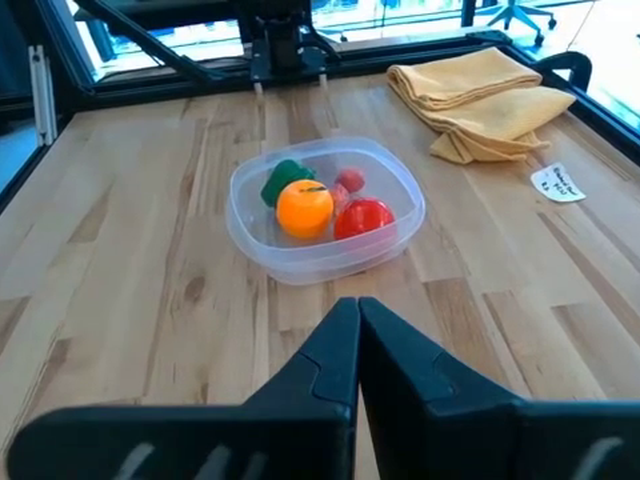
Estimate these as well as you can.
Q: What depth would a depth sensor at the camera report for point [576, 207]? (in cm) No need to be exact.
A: 44
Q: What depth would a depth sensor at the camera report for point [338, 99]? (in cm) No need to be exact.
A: 66
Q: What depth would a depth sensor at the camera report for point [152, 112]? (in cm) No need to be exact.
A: 68
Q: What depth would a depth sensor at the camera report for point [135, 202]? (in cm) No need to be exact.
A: 50
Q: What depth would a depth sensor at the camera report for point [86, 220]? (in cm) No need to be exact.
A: 48
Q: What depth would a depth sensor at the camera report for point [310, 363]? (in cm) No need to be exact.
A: 7
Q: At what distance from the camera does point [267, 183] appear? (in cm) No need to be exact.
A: 44
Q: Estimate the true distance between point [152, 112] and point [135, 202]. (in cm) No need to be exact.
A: 25
